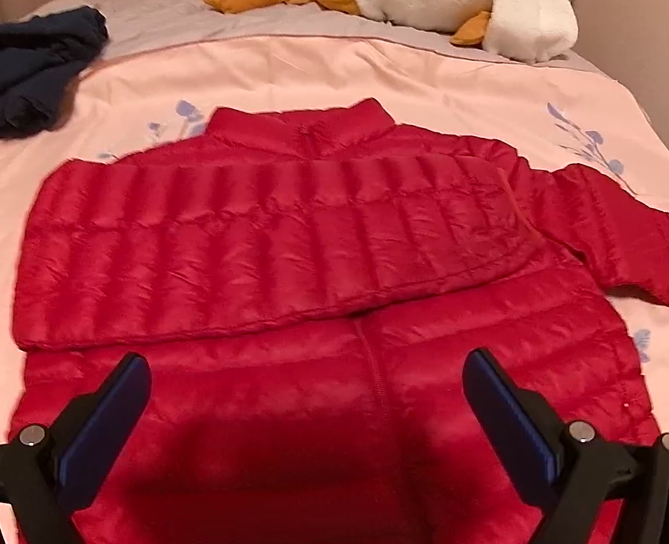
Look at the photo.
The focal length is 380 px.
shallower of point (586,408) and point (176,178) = point (586,408)
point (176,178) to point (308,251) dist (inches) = 5.1
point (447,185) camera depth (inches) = 11.6
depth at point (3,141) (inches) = 15.2
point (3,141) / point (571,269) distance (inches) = 28.9
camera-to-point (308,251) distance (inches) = 9.7
